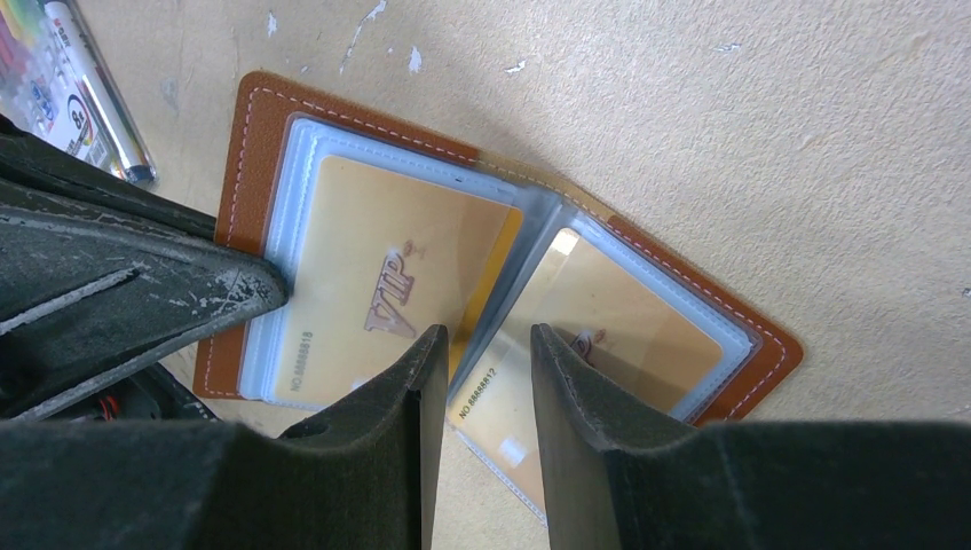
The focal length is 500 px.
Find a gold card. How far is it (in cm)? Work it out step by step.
Pixel: (402, 252)
Opposite edges: (296, 275), (460, 322)
Size in pixels = sqrt((460 - 296)^2 + (322 - 275)^2) = 171 px
Physical size: about 5.0 cm
Depth = focal length * physical size / size in pixels = 500 * 5.0 / 171 = 14.6 cm
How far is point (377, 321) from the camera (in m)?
0.15
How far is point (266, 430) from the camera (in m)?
0.27
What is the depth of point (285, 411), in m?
0.25
